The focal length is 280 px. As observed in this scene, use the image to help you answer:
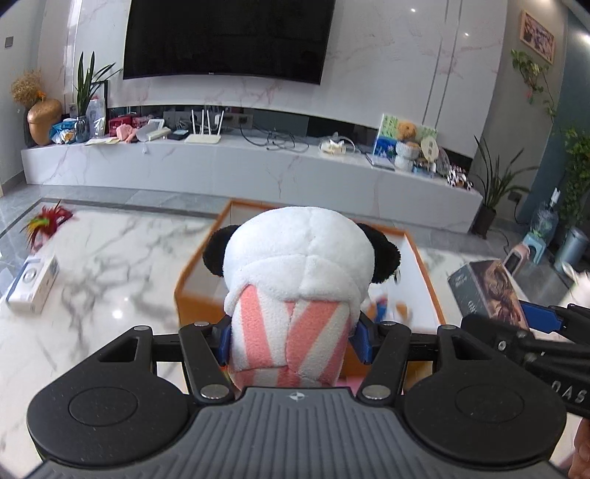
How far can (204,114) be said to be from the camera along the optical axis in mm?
1386

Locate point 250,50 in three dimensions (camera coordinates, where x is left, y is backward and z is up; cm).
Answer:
(23.6, -114.5, 101.4)

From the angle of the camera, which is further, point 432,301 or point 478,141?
point 478,141

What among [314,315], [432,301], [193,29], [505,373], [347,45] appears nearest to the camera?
[505,373]

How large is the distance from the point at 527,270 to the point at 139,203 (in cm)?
252.6

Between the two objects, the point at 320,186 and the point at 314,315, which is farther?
the point at 320,186

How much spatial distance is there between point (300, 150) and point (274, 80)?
1.448 feet

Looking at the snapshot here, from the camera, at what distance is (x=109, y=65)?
114.1cm

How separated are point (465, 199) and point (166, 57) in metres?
1.954

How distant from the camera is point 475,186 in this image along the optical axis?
5.205ft

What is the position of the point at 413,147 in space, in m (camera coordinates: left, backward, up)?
(-0.665, -1.393, 0.561)

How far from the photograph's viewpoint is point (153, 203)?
133.6 centimetres

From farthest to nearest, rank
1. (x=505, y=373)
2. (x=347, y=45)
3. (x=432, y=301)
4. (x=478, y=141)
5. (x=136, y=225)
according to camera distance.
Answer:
(x=478, y=141) > (x=347, y=45) > (x=136, y=225) > (x=432, y=301) > (x=505, y=373)

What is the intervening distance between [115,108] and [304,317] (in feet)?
6.477

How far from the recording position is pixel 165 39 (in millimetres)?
1059

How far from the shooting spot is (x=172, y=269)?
42.6cm

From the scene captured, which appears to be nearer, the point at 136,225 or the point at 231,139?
the point at 136,225

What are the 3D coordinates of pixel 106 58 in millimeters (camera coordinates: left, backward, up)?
(1197, -1115, 1195)

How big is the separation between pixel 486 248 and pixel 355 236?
6.205 ft

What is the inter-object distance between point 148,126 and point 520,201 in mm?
2807

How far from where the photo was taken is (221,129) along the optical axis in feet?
4.738

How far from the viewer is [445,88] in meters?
1.305

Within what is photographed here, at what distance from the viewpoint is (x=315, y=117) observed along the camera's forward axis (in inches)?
59.47
